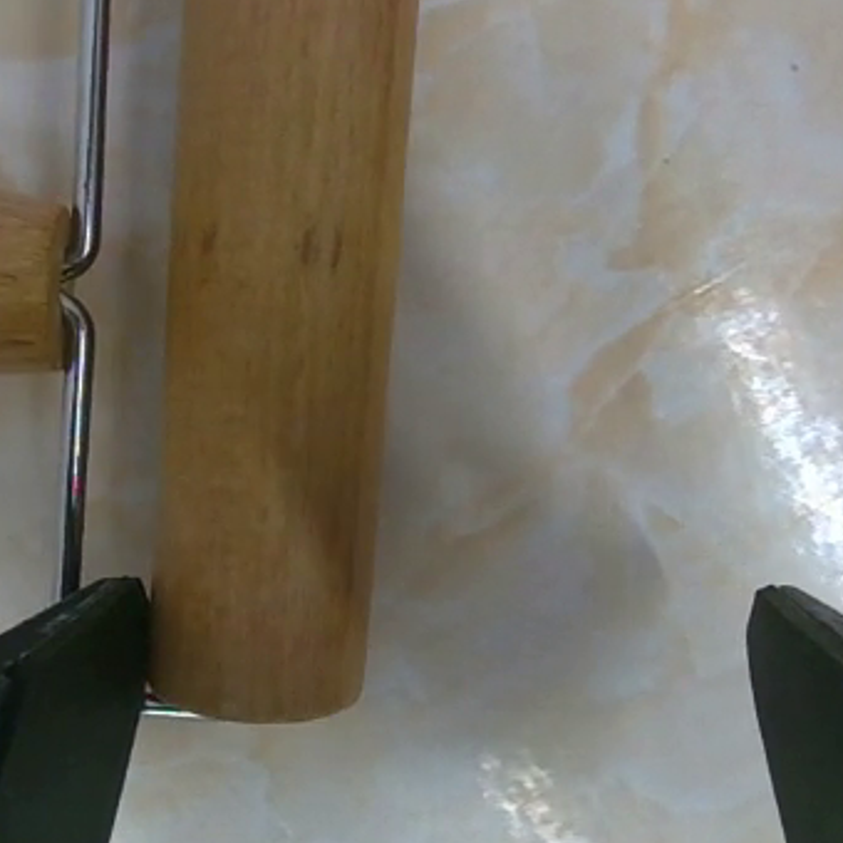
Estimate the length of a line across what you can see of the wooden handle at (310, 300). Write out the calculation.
Actual size: about 2.9 cm
Opposite edges: (170, 292), (392, 306)
Apparent size = sqrt((392 - 170)^2 + (306 - 292)^2) = 222 px
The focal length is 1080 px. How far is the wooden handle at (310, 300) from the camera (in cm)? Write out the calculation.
Depth = focal length * actual size / apparent size = 1080 * 2.9 / 222 = 14.1 cm
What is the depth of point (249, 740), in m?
0.167
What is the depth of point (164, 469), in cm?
14.1
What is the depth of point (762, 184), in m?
0.163
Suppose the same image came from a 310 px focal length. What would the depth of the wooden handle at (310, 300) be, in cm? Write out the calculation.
Depth = focal length * actual size / apparent size = 310 * 2.9 / 222 = 4.0 cm
